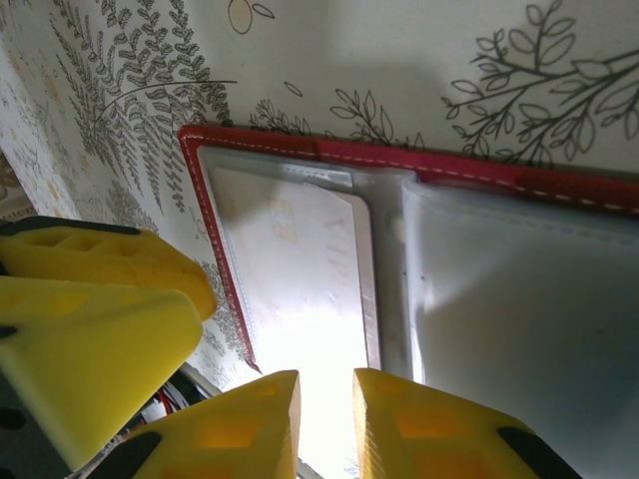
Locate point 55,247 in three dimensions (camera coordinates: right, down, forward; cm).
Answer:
(-7.8, 0.3, 11.3)

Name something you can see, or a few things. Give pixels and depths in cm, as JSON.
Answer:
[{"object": "holder", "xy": [300, 150], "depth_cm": 9.2}]

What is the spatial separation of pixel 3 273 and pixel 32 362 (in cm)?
5.4

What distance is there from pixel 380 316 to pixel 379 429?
35mm

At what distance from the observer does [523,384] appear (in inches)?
2.86

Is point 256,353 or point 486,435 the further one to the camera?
point 256,353

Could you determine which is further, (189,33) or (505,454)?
(189,33)

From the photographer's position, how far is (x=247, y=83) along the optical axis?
3.84 inches

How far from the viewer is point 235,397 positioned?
7.6 centimetres

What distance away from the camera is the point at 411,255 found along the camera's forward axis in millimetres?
78

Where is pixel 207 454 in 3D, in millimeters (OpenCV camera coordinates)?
(-17, 32, 58)

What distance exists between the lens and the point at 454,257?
70 mm

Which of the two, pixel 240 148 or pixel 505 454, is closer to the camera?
pixel 505 454

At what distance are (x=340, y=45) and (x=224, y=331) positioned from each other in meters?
0.16

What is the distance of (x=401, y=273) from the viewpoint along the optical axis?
0.08m

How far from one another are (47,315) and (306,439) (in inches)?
5.44

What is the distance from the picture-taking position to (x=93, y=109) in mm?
182

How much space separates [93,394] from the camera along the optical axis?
0.09 m
